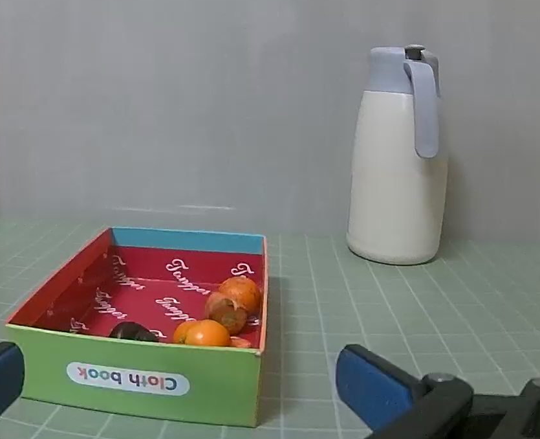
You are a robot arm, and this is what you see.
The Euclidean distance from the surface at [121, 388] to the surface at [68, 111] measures 56.6 centimeters.
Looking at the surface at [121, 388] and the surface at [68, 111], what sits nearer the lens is the surface at [121, 388].
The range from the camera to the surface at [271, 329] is 41.8 centimeters.
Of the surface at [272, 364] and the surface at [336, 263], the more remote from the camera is the surface at [336, 263].
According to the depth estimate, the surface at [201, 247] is 49.2 centimeters from the camera.
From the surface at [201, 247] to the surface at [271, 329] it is 12.5 centimeters.
